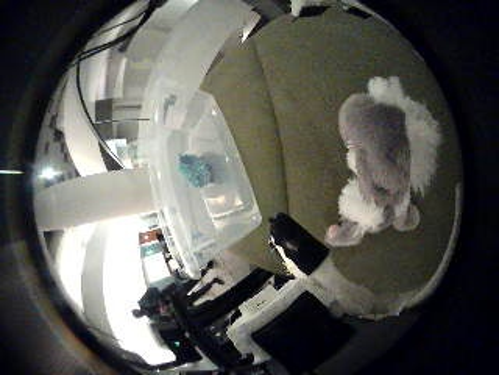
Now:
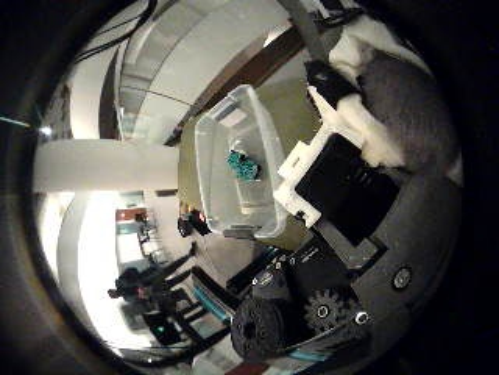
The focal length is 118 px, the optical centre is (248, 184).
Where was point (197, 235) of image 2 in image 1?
hidden
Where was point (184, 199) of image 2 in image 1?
hidden
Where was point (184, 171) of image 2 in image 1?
hidden
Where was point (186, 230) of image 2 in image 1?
hidden
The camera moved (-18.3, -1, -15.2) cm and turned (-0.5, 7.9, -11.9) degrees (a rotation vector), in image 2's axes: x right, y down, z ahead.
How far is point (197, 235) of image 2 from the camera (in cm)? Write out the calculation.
Same point in image 1: hidden, so can't triangulate
Estimated depth ~ 176.0 cm
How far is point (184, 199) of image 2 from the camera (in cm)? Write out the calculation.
Same point in image 1: hidden, so can't triangulate
Estimated depth ~ 97.4 cm
